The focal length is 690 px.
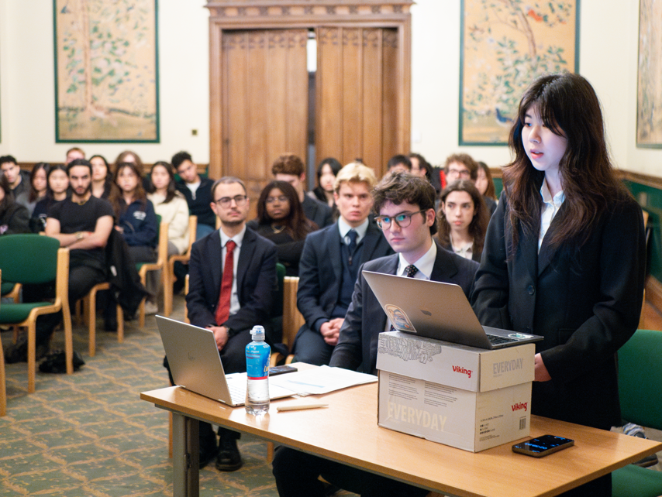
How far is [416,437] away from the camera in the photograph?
5.16 feet

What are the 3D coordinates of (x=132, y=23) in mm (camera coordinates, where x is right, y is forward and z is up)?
(-2323, 8062, 2641)

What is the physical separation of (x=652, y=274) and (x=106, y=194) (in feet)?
15.2

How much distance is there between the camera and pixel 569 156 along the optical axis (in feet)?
5.48

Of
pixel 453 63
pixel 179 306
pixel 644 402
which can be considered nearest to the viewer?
pixel 644 402

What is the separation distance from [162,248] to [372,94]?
350cm

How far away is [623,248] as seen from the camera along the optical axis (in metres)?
1.64

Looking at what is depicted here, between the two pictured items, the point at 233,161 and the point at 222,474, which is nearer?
the point at 222,474

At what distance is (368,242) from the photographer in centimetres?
329

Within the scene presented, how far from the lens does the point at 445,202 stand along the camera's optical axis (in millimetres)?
3781

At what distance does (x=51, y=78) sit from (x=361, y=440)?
7.95 m

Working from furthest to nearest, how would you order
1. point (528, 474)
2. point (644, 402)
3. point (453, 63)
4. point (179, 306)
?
point (453, 63)
point (179, 306)
point (644, 402)
point (528, 474)

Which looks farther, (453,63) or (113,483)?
(453,63)

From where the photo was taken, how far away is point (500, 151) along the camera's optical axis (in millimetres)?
7680

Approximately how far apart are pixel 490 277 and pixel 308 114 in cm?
660

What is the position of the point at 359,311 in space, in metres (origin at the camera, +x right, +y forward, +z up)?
(0.10, 2.47, -0.23)

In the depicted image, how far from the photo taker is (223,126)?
8.18 metres

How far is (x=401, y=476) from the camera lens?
1.38m

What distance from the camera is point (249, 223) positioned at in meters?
4.65

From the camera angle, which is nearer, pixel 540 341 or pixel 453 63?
pixel 540 341

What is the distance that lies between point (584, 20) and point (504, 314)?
6542 mm

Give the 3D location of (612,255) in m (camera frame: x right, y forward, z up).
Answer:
(0.68, 1.65, -0.02)

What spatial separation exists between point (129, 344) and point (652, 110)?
14.6ft
